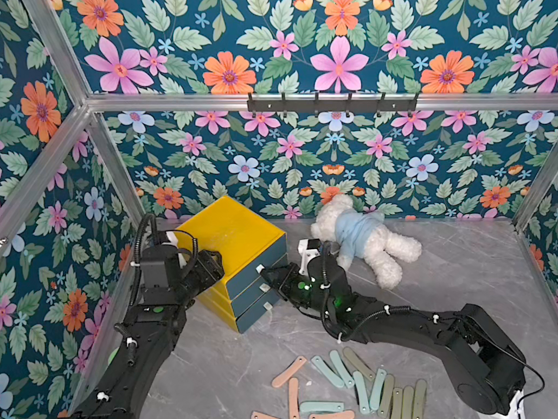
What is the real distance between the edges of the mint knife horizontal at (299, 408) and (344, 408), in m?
0.098
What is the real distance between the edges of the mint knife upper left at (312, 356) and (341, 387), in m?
0.095
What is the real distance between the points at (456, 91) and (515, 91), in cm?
14.2
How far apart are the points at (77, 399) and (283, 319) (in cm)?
51.7
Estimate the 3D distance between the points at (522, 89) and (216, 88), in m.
0.722
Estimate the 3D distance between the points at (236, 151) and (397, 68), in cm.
45.9
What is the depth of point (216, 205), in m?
0.958
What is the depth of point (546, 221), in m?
1.148
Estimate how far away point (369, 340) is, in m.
0.700
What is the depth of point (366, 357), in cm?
95.1
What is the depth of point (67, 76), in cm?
88.3
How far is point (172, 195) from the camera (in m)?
1.182
